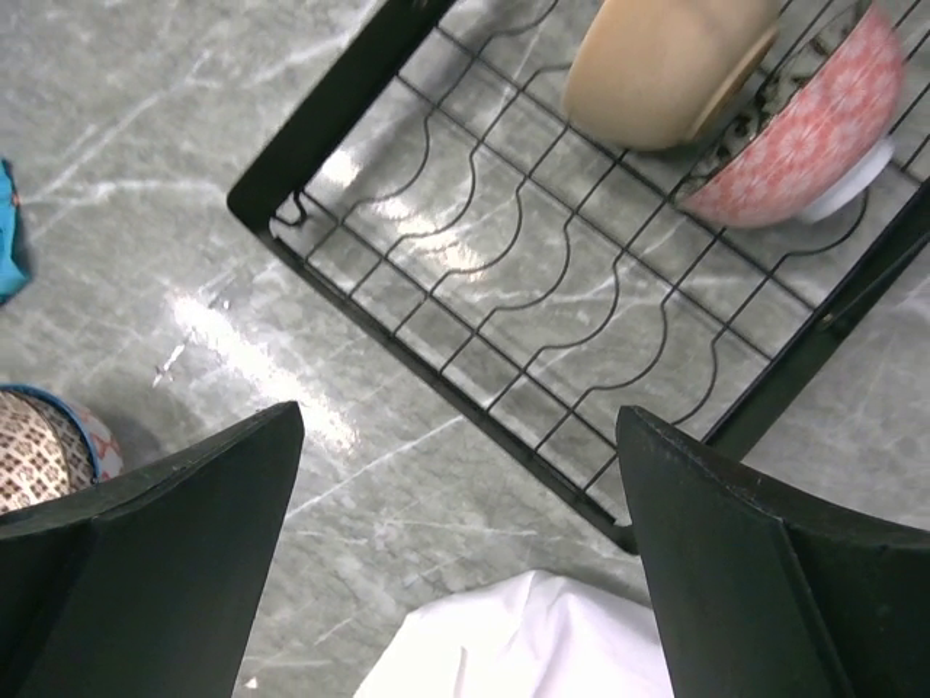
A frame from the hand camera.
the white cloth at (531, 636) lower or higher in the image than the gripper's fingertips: Lower
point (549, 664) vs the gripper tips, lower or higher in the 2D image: Lower
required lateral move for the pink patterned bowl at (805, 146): Right
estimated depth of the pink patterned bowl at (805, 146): 0.231 meters
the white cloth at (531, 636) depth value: 0.310 meters
